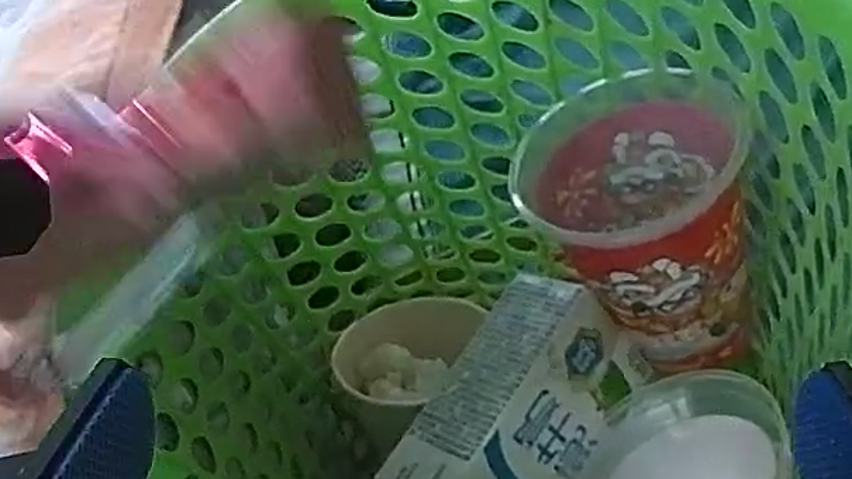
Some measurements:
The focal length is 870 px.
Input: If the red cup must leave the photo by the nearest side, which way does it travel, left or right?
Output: right
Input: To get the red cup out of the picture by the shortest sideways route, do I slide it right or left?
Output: right
